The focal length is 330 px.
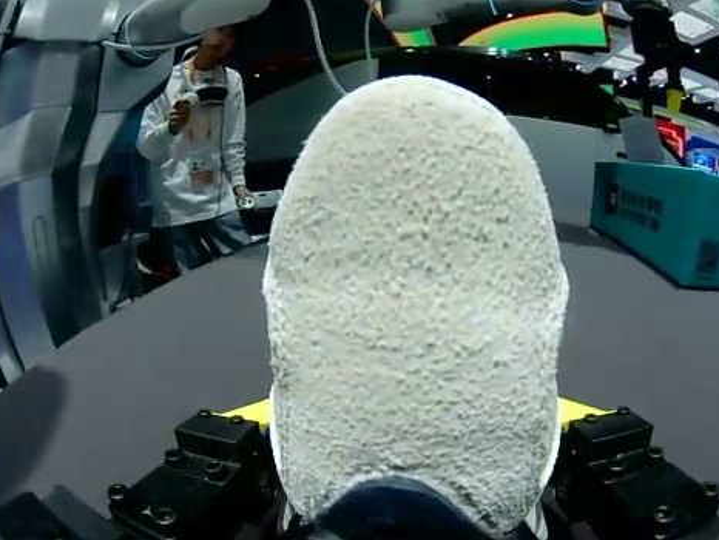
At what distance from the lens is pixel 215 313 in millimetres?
275

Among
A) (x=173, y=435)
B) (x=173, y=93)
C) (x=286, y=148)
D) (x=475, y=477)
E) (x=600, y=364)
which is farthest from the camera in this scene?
(x=286, y=148)

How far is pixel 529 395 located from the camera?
0.055 meters

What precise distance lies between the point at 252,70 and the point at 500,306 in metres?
3.775

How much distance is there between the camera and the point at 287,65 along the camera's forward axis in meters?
2.602

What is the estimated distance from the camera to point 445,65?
84.97 inches

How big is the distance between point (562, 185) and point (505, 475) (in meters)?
2.640

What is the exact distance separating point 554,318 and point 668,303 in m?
0.306

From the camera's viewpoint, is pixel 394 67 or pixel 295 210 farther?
pixel 394 67

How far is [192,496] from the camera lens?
4.9cm

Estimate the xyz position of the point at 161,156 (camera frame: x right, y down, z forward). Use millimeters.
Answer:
(-813, -450, 1085)

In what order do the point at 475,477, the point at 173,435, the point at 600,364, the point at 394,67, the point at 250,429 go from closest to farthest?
the point at 475,477 → the point at 250,429 → the point at 173,435 → the point at 600,364 → the point at 394,67

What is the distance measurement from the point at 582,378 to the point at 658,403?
0.170ft

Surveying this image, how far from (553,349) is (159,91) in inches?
29.52

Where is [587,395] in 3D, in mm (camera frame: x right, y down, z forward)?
(121, 69, 136)

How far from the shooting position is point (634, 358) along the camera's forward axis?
153 millimetres

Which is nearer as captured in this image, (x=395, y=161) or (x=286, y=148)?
(x=395, y=161)

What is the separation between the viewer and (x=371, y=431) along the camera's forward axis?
0.057 meters

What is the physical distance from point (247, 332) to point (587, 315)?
0.274 metres

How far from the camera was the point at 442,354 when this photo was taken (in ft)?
0.186

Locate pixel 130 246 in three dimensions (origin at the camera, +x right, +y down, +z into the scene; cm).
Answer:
(-79.6, -8.7, 92.2)

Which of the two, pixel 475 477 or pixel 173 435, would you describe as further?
pixel 173 435

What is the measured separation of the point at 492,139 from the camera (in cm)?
6.0
